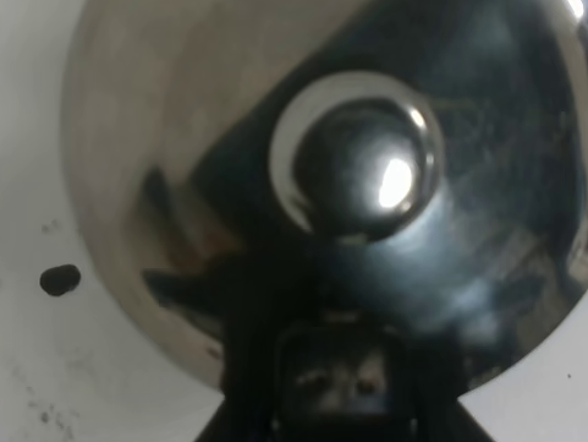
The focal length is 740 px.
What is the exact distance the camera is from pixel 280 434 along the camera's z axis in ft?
0.312

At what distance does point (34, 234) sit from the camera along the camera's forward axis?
0.213 metres

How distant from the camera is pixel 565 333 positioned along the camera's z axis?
0.663ft

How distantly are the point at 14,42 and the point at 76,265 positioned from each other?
0.067m

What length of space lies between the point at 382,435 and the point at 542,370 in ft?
0.399

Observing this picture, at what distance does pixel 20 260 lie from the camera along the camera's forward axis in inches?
8.36

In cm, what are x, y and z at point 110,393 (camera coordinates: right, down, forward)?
(-5.0, 4.7, 20.8)

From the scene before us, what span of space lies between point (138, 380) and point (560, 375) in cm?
11.5

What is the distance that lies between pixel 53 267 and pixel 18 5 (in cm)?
7.6

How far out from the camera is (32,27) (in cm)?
21.7

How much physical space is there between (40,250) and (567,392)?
151 millimetres

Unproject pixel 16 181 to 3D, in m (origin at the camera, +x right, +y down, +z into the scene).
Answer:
(-0.078, -0.011, 0.214)

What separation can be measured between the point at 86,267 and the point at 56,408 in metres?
0.039

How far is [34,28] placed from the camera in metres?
0.217

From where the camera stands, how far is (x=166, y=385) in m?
0.207

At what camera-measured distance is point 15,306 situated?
0.211 m

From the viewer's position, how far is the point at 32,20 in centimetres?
21.7

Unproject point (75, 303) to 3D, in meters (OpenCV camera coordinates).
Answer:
(-0.061, 0.023, 0.210)
